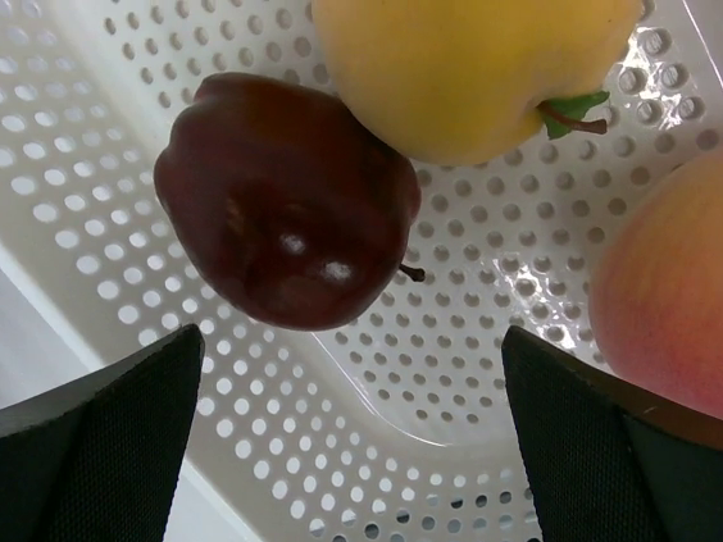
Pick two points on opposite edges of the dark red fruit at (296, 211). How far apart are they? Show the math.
Actual size ≈ 8.4 cm
Opposite edges: (182, 113), (383, 287)
Size in pixels = √((383 − 182)² + (287 − 113)²) = 266 px
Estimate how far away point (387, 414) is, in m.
0.274
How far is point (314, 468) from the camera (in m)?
0.238
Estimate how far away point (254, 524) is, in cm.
20.8
